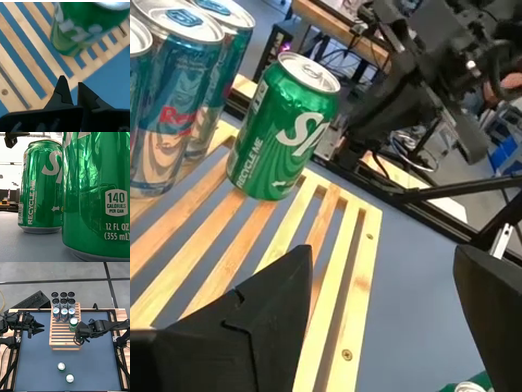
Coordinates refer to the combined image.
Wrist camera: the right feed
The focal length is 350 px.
Question: In this picture, the can at (281, 129) is left of the gripper or right?
Answer: left

Question: How far must I push the gripper forward so the fingertips line up with the can at (281, 129) (centimetres)? Number only.
Answer: 17.4

